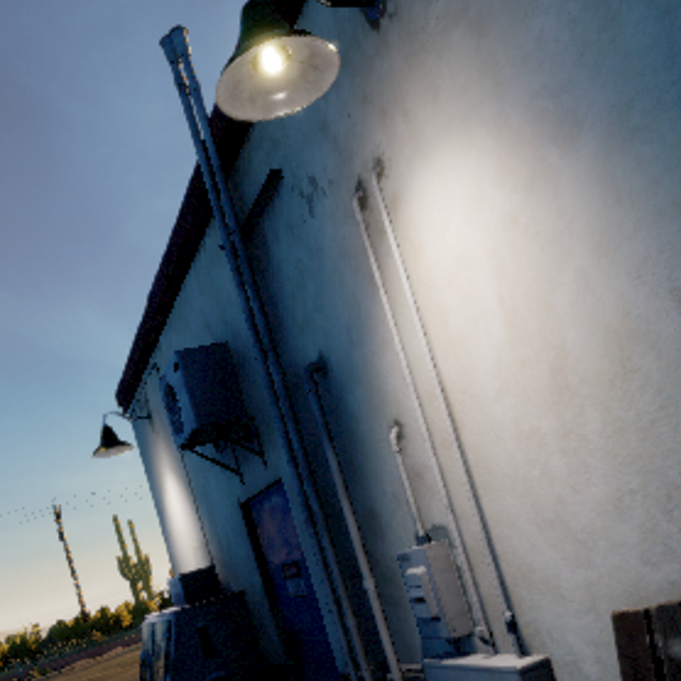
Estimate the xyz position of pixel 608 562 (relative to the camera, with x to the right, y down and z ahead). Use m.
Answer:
(0.89, 0.74, 2.54)

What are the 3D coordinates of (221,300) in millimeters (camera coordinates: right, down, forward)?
(-843, -234, 5679)

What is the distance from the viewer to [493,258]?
9.53 feet

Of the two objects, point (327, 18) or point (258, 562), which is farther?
point (258, 562)

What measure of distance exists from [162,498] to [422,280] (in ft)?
21.1

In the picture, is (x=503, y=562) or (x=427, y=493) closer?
(x=503, y=562)

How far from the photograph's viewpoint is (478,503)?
125 inches

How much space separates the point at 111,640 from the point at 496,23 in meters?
41.7

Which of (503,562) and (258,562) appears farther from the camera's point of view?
(258,562)

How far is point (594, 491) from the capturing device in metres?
2.57

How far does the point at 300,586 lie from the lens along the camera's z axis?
17.9 feet

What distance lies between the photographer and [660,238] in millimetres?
2257

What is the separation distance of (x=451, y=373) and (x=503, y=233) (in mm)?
631

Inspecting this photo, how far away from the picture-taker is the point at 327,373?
430cm

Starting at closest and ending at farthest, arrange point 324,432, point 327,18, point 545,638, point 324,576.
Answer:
point 545,638 < point 327,18 < point 324,432 < point 324,576

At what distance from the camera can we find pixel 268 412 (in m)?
5.23

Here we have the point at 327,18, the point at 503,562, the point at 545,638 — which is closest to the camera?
the point at 545,638

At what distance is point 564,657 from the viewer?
9.16 feet

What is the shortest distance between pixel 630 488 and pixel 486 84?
140 centimetres

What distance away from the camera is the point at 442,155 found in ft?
10.2

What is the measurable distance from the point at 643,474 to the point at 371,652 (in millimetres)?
2541

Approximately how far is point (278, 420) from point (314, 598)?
141cm

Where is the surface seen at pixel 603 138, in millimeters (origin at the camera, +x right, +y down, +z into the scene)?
(734, -532, 2406)
